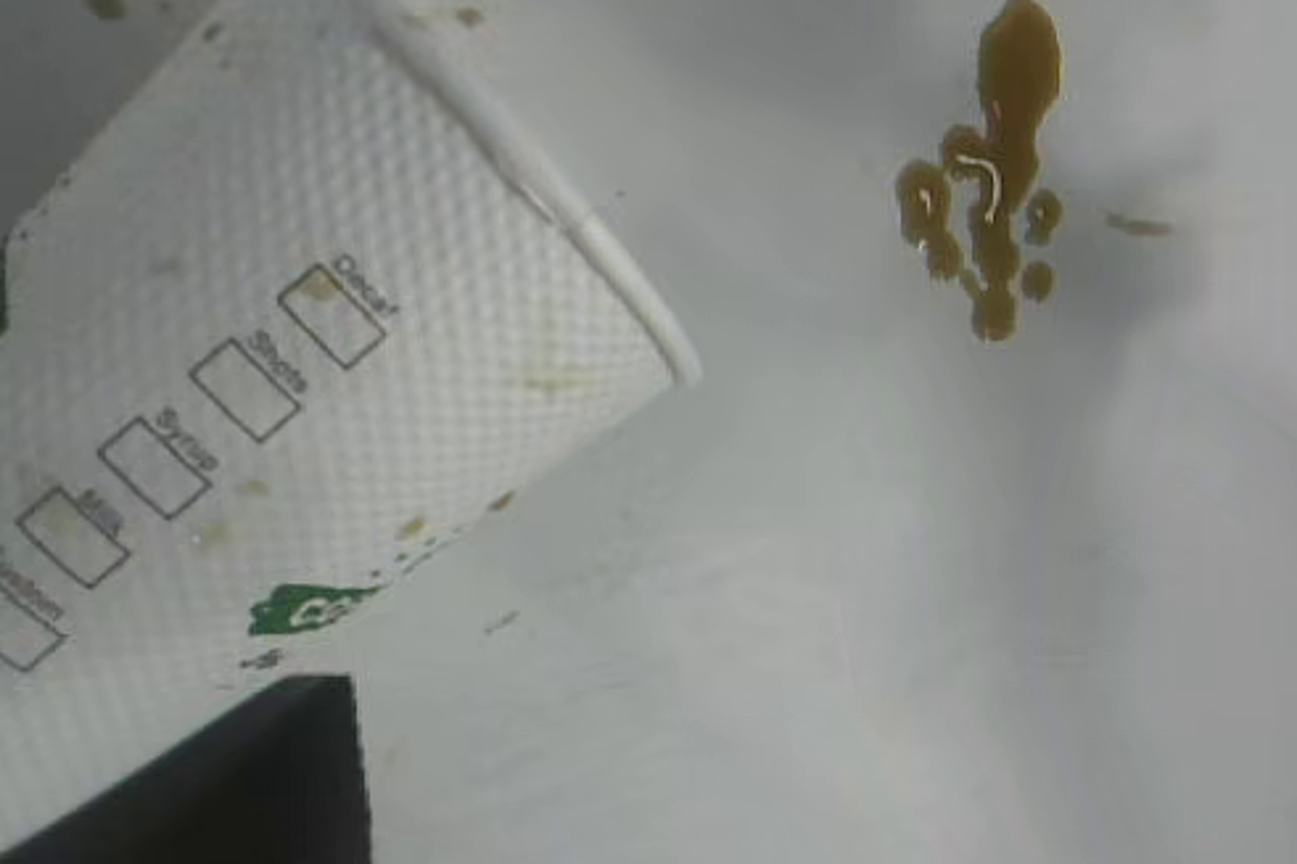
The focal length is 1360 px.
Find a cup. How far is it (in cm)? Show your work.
Location: (283, 350)
Edges: (52, 191), (352, 609)
Size in pixels = sqrt((352 - 52)^2 + (609 - 191)^2) = 515 px
Real size ≈ 6.5 cm
Distance = focal length * real size / size in pixels = 1360 * 6.5 / 515 = 17.2 cm
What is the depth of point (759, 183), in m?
0.268
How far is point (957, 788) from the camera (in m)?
0.321
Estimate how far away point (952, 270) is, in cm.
29.2
